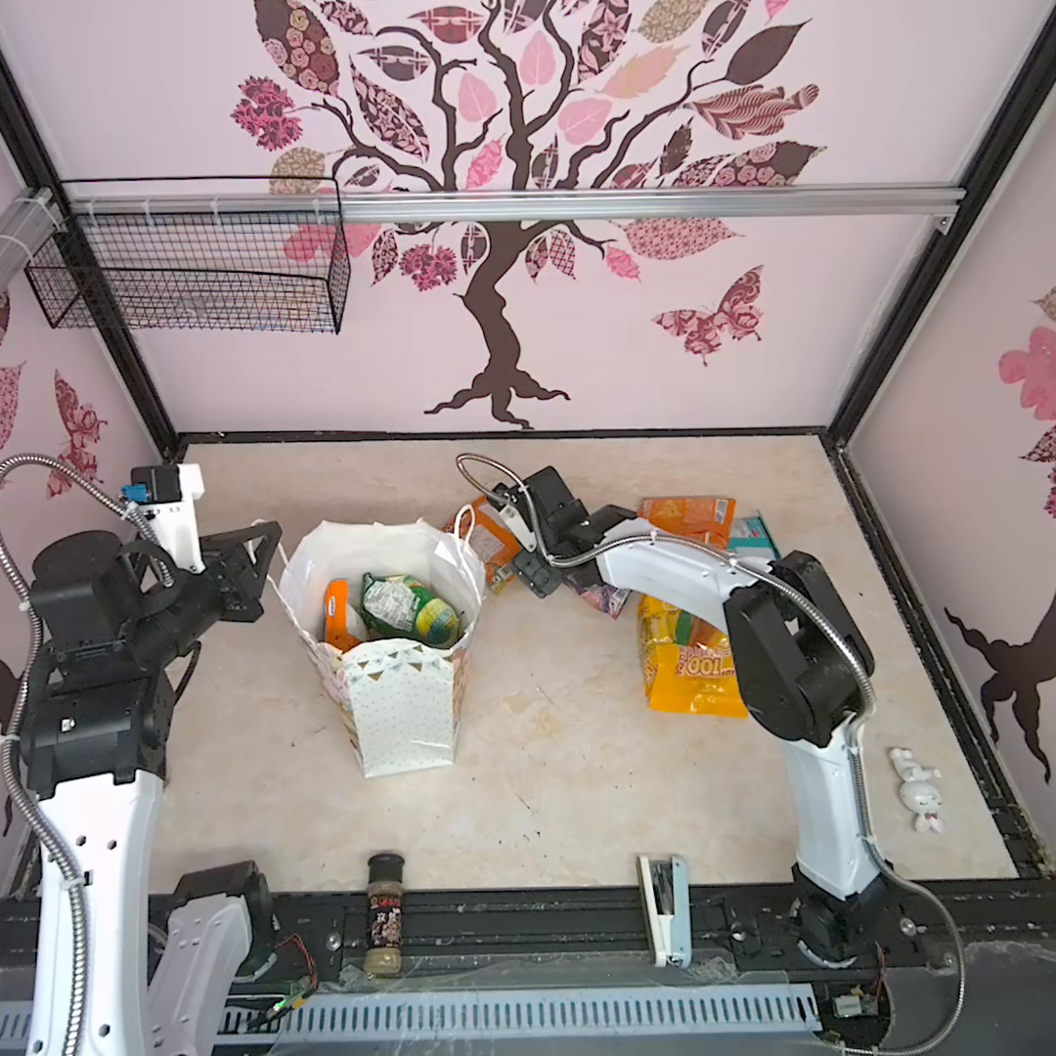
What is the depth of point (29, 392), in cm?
87.7
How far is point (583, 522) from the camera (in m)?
0.755
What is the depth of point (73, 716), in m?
0.462
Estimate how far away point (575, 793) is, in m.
0.858
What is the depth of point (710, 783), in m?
0.863
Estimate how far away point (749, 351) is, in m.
1.178
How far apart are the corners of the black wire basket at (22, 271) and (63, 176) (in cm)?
16.7
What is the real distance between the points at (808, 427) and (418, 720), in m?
0.882
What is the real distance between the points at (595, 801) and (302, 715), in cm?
38.2
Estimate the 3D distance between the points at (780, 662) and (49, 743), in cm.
51.7
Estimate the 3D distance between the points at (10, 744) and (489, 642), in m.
0.614
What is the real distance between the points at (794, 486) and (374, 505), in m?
0.690
